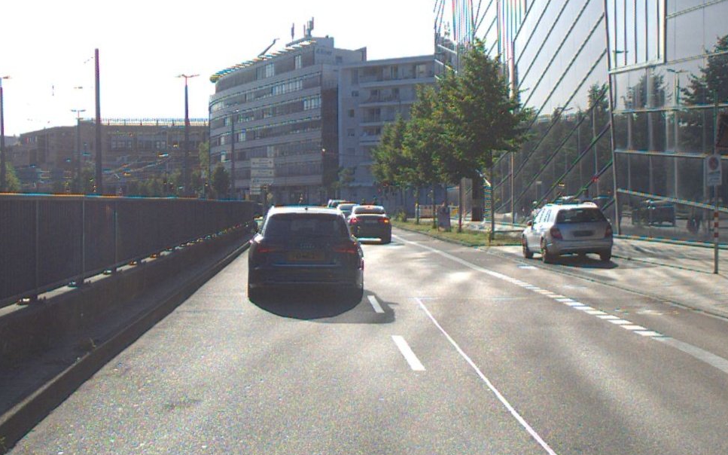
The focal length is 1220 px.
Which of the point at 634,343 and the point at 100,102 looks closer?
the point at 634,343

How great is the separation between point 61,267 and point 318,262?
18.8 ft

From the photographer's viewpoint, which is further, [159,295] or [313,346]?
[159,295]

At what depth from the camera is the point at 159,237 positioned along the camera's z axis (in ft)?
69.6

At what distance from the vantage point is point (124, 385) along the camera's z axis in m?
9.88

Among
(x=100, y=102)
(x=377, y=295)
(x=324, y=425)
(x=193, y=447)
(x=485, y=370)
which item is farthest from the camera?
(x=100, y=102)

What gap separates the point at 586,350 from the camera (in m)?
12.6

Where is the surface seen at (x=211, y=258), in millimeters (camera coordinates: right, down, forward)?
(-3521, 663, 27942)

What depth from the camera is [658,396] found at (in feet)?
31.7

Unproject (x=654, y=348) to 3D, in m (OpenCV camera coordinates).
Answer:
(3.05, 1.21, 12.94)

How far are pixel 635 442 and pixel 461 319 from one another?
25.6 feet

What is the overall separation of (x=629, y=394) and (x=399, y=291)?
34.3 feet

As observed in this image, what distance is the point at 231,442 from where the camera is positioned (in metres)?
7.74

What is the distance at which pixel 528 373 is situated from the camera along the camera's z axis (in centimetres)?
1099

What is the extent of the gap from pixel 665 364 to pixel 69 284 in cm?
645

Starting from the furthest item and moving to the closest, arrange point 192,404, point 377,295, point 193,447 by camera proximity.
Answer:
point 377,295, point 192,404, point 193,447

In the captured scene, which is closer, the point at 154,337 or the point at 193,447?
the point at 193,447

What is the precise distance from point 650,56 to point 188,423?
34230 millimetres

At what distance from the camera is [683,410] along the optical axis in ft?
29.8

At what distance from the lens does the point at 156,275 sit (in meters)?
19.4

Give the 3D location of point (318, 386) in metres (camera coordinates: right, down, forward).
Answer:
(-0.37, 1.24, 10.01)

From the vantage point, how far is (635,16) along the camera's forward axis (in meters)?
41.8

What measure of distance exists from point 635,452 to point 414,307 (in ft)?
32.5
